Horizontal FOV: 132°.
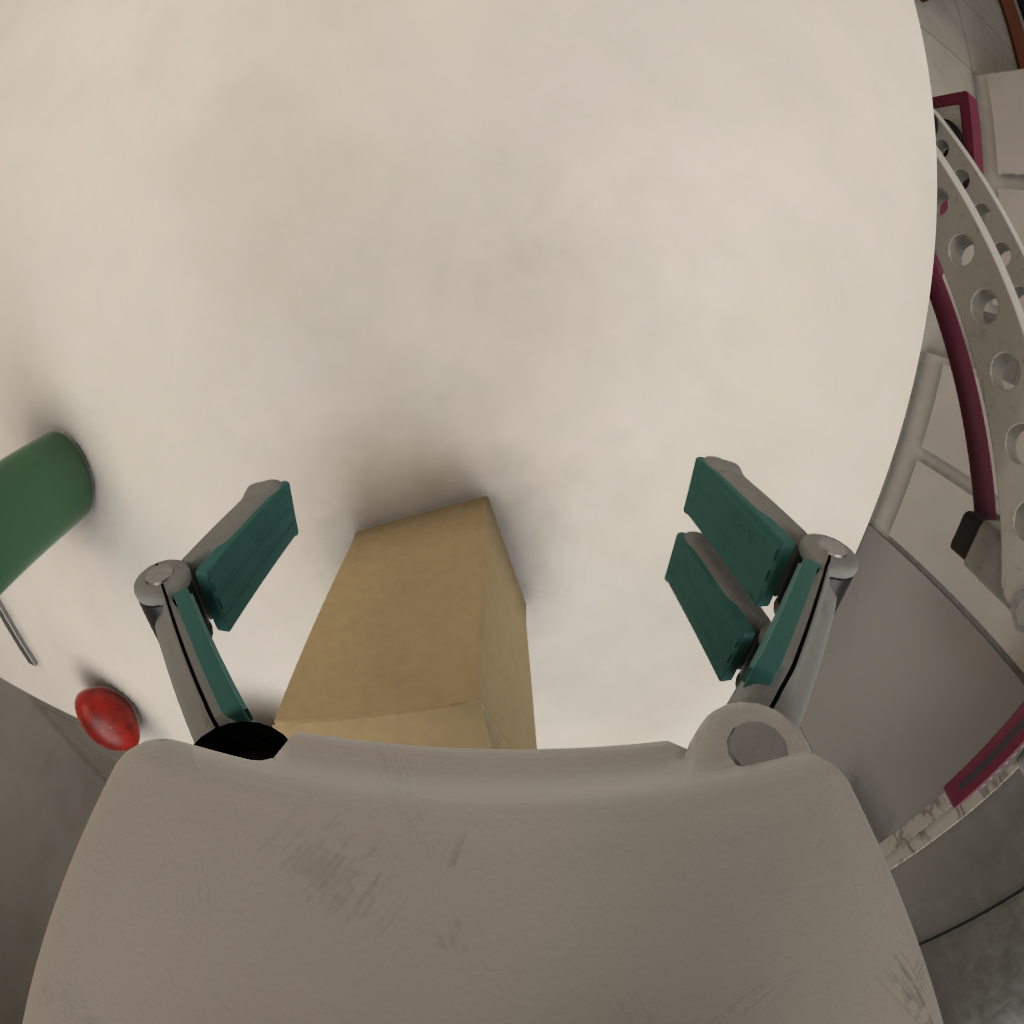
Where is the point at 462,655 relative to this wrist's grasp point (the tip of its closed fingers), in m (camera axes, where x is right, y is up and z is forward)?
(-0.009, -0.045, 0.007)

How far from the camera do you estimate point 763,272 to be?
0.178 metres

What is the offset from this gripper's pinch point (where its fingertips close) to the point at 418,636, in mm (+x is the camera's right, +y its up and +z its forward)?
(-26, -43, 20)

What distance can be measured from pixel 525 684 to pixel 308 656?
96mm

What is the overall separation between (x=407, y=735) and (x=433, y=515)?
0.129 metres

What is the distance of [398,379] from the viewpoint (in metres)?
0.203

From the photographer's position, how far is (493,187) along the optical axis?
0.161 meters

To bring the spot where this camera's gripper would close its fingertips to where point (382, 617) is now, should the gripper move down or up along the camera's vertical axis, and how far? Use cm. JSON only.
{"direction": "down", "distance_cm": 4.1}

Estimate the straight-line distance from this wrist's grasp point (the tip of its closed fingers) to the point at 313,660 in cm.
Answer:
9.2

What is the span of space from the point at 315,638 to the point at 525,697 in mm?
93

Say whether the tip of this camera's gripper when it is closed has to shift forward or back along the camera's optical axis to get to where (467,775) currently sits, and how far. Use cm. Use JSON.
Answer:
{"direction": "back", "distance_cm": 9.2}

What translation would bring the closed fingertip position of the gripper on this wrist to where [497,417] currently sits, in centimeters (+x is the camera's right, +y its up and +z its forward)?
(0.0, 4.7, 8.4)

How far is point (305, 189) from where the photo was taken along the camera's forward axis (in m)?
0.154

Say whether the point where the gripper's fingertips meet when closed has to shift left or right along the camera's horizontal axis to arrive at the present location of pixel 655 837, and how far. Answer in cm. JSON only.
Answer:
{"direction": "right", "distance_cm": 1.9}

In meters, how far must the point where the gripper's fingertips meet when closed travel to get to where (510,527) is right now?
0.114

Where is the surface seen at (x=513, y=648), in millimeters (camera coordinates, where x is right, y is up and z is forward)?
(1, -59, 187)

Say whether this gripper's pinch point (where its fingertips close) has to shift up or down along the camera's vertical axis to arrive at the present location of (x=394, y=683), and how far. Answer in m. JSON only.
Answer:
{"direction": "down", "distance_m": 0.055}

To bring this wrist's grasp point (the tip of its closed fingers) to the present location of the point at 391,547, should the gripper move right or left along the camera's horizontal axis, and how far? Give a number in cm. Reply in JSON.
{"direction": "left", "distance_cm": 5.2}

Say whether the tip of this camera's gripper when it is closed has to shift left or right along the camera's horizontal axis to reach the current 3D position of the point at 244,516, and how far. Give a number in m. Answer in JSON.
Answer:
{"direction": "left", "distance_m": 0.062}

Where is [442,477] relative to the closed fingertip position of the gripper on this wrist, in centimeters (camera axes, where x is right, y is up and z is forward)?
(-2.9, 1.8, 9.8)
